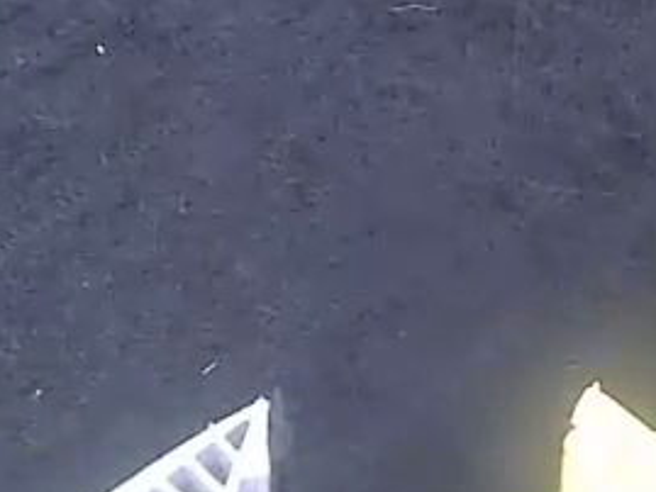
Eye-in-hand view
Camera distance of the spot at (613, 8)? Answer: Maybe 19.3 cm.
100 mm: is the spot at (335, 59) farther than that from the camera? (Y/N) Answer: Y.
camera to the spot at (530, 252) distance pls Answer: About 18.6 cm from the camera.
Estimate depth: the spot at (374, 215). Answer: About 18.4 cm from the camera.
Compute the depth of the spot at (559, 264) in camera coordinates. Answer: The spot at (559, 264) sits about 18.7 cm away.
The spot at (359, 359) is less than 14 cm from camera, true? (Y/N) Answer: N.
